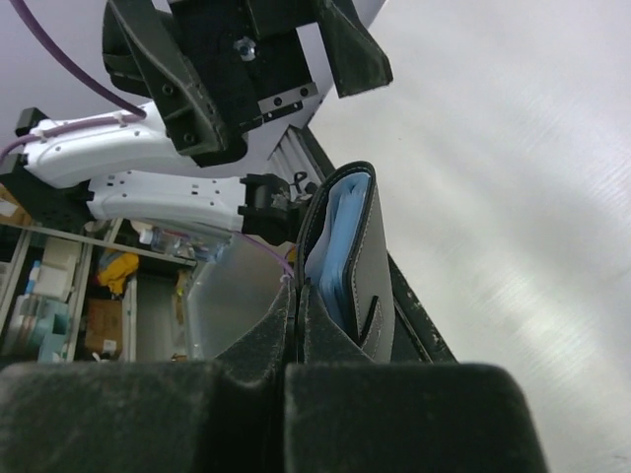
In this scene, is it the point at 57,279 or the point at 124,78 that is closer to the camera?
the point at 124,78

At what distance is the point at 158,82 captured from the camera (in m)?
0.225

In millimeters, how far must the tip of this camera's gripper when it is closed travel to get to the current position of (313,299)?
28

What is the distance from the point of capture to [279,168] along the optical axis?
805 mm

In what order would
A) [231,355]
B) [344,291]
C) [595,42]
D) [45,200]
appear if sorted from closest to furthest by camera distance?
[231,355] < [344,291] < [595,42] < [45,200]

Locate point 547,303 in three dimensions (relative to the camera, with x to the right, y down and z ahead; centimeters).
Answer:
(20.0, 5.6, 33.5)

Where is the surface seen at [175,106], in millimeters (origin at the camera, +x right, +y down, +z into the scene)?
(-85, -79, 230)

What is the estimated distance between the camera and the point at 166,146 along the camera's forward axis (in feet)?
1.266

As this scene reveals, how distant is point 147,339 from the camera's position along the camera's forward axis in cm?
242.9

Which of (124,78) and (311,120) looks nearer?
(124,78)

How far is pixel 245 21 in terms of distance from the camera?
249mm

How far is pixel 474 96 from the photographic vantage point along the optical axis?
451 mm

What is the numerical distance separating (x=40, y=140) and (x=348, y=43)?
37.4cm

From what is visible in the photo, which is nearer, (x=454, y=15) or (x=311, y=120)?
(x=454, y=15)

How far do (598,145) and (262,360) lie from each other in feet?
1.233

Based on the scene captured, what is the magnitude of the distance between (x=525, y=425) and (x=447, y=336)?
402mm

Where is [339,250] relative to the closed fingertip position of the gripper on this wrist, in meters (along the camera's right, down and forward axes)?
(0.014, -0.015, -0.006)

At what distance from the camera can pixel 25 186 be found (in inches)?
16.48

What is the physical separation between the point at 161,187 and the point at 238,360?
0.474 meters

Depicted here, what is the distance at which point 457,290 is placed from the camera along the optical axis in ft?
1.340

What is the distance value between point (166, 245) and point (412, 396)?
928mm

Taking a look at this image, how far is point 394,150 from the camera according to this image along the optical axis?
54.0cm

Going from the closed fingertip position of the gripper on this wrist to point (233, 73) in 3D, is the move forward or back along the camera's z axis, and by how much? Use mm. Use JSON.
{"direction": "forward", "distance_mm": 96}

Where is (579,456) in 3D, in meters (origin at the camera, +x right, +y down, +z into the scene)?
(0.199, 0.166, 0.291)

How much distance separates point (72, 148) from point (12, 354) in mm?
2181

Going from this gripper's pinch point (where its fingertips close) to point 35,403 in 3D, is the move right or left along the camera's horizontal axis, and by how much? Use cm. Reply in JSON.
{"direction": "left", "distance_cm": 1.7}

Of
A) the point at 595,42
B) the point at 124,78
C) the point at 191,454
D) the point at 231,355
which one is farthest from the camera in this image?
the point at 595,42
